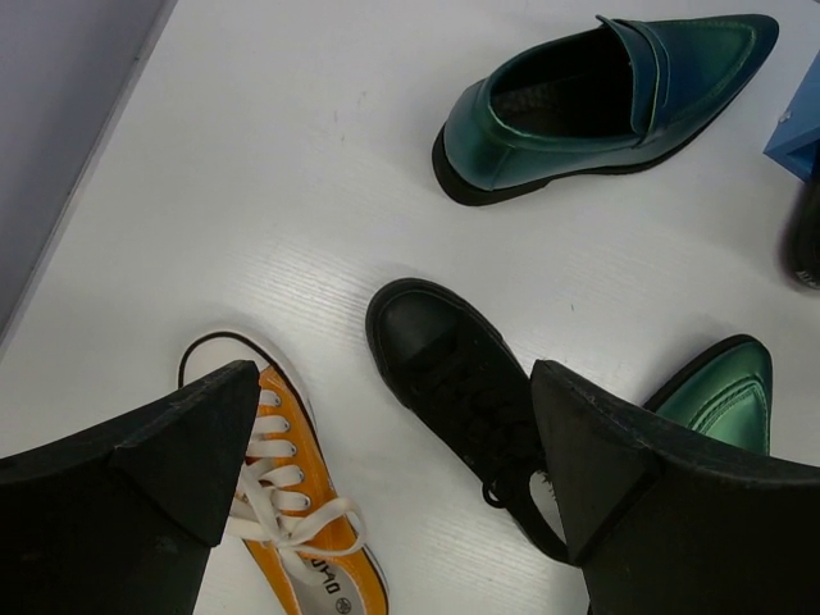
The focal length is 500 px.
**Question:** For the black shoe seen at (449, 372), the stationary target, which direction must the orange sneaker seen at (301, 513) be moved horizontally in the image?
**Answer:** right

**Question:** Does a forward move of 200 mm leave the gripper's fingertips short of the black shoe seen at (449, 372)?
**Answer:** No

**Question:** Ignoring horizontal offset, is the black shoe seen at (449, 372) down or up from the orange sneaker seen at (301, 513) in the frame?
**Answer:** up

